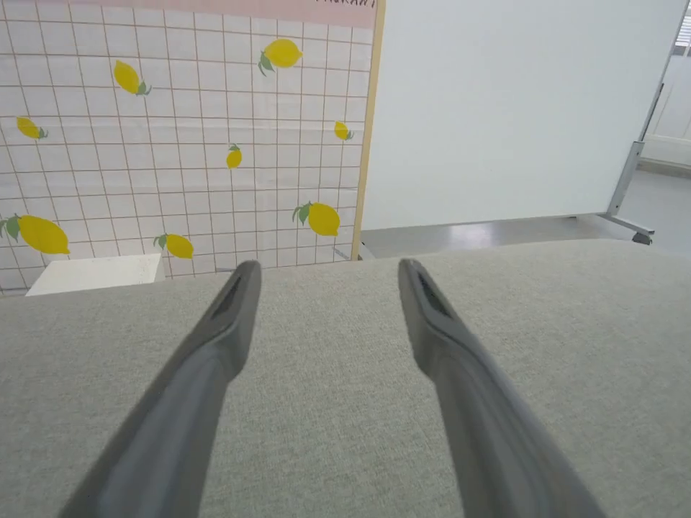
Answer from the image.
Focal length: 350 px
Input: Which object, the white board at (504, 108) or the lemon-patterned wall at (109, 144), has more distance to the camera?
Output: the white board
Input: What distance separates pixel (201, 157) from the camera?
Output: approximately 69.6 centimetres
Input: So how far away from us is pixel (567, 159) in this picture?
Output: approximately 127.5 centimetres
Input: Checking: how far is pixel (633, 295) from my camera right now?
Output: approximately 34.8 centimetres
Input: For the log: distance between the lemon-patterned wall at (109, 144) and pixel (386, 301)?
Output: approximately 63.7 centimetres
